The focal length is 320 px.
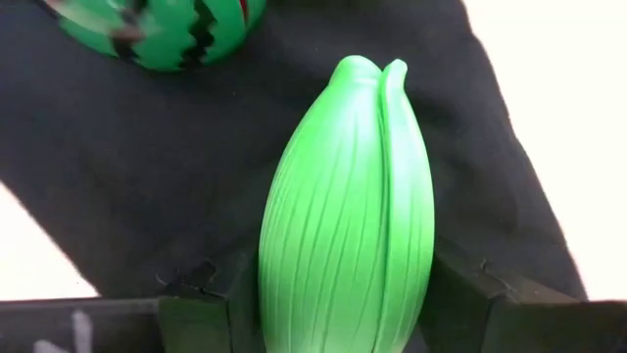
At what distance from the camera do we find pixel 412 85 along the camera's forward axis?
0.115m

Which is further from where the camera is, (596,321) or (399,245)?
(399,245)

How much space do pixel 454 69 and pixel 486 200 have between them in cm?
5.2

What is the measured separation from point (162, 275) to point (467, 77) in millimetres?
134

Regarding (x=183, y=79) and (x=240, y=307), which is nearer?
(x=240, y=307)

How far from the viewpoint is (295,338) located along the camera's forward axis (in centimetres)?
7.6

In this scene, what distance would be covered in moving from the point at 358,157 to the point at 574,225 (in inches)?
4.65

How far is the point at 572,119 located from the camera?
5.12 inches

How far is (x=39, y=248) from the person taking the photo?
0.375 feet

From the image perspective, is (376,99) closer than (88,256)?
Yes

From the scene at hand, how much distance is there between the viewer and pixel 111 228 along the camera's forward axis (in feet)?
0.364

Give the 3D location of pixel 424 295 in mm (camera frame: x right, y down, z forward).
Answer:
(30, 31, 85)

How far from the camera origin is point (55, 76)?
105 mm

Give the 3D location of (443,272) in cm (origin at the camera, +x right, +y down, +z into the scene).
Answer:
(3.2, 2.2, 7.7)

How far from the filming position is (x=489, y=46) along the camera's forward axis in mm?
125

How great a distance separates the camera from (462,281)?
0.225 feet

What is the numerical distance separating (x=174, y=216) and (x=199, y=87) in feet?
0.152

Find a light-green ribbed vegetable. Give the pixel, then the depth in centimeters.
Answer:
(348, 207), 7.2 centimeters
